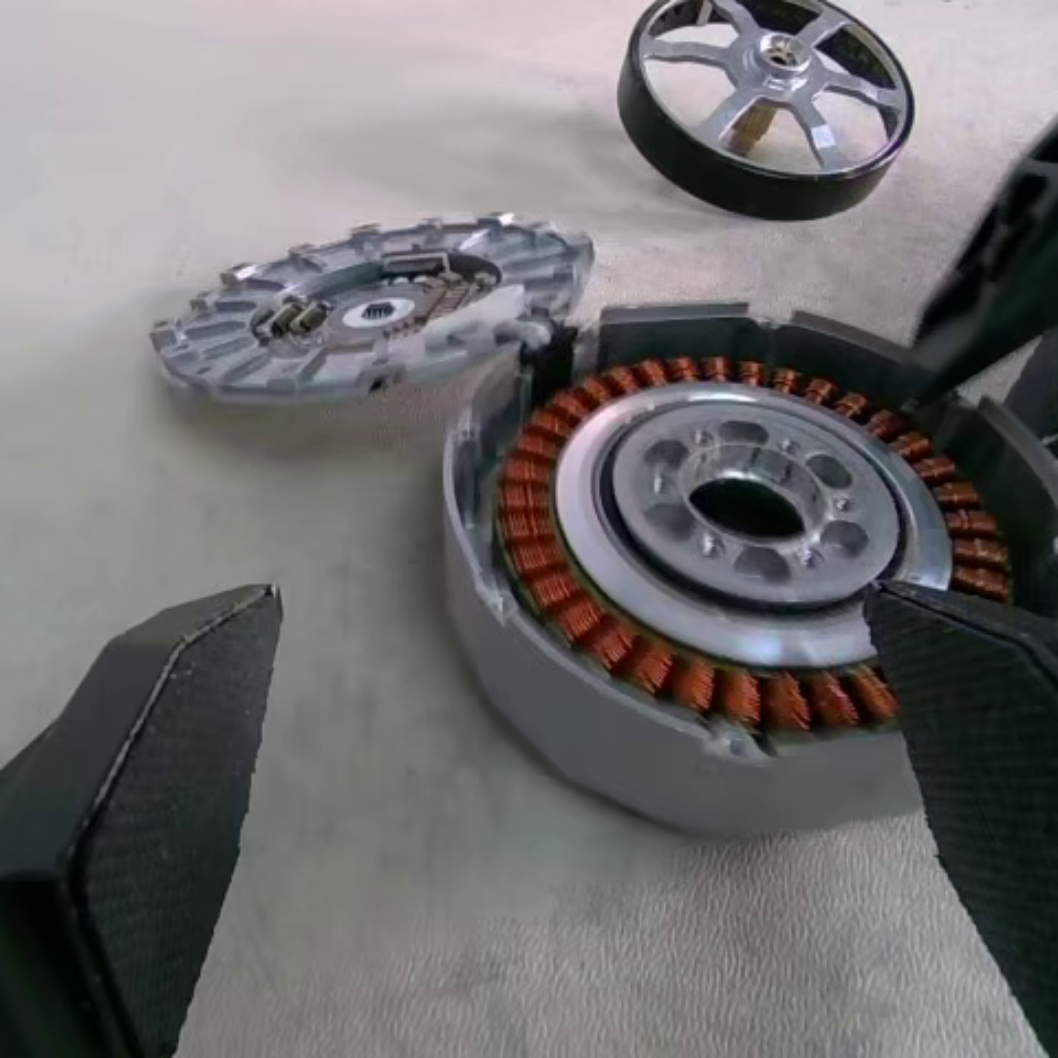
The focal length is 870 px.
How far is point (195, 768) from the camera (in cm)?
7.7
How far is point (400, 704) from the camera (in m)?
0.105
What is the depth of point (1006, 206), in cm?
12.4
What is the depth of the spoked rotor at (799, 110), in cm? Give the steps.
Actual span: about 6.5 cm
Endpoints: (620, 110), (913, 110)
Apparent span = 913 - 620 = 293 px
Distance = focal length * actual span / apparent span = 870 * 6.5 / 293 = 19.3 cm
